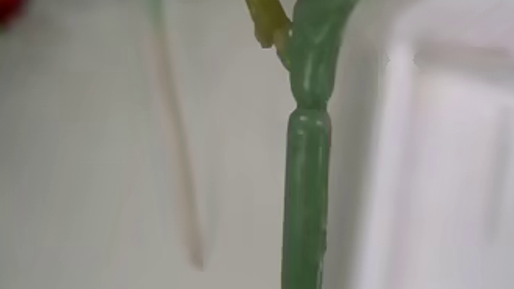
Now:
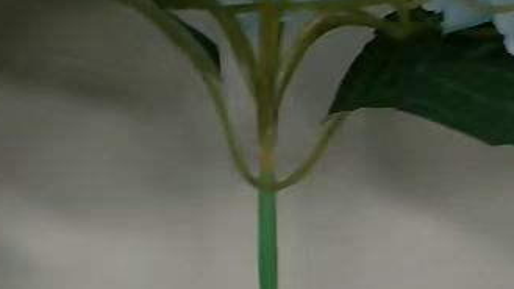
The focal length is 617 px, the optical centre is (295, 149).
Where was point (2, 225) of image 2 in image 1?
[79, 24]
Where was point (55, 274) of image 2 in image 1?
[102, 45]
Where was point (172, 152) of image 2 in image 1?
out of view
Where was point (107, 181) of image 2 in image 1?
[124, 3]
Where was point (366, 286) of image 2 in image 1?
[237, 46]
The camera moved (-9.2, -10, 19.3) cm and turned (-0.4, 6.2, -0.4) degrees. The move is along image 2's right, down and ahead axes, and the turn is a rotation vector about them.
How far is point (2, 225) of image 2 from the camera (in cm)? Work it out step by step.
Match in image 1: (79, 24)
Lens distortion: small
With the camera's turn undone = (79, 24) rotated by (0.4, -6.2, 0.4) degrees = (1, 12)
Shift in y = 12 - 225 = -213 px
Pixels from centre = 12 - 149 = -137 px
Depth = (focal length * move down - pixels from centre * move ahead) / shift = (617 * (-10) - (-137) * 19.3) / (-213) = (-6170 - (-2644.1)) / (-213) = -3525.9 / (-213) = 16.6 cm
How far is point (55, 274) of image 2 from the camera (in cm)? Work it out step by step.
Match in image 1: (102, 45)
Lens distortion: small
With the camera's turn undone = (102, 45) rotated by (0.4, -6.2, 0.4) degrees = (26, 35)
Shift in y = 35 - 274 = -239 px
Pixels from centre = 35 - 149 = -114 px
Depth = (focal length * move down - pixels from centre * move ahead) / shift = (617 * (-10) - (-114) * 19.3) / (-239) = (-6170 - (-2200.2)) / (-239) = -3969.8 / (-239) = 16.6 cm
